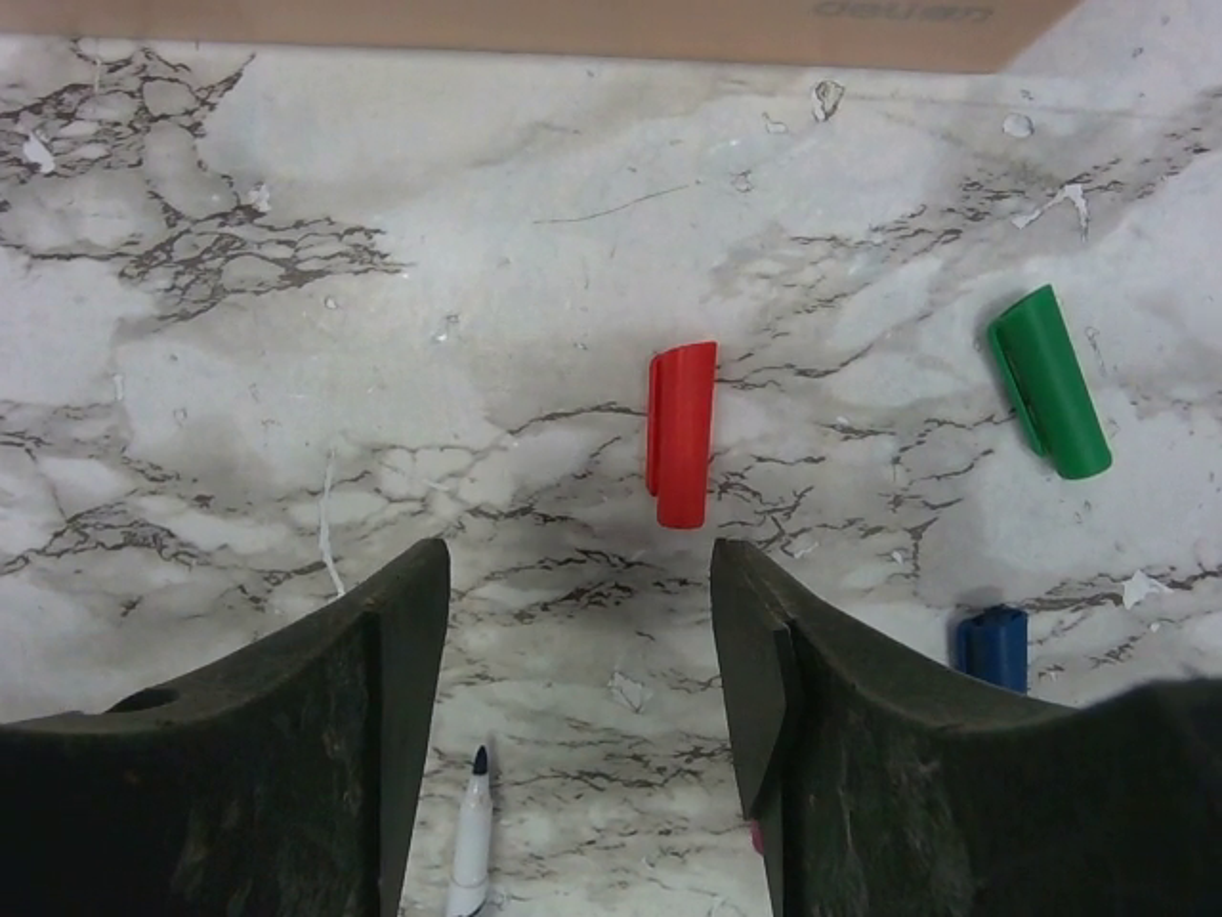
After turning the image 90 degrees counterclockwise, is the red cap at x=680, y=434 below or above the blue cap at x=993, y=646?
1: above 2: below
2: below
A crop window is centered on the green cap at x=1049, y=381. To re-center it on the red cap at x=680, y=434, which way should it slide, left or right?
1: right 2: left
2: left
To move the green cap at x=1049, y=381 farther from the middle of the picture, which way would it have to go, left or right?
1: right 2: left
1: right
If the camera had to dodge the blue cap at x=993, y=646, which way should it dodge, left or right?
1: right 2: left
2: left
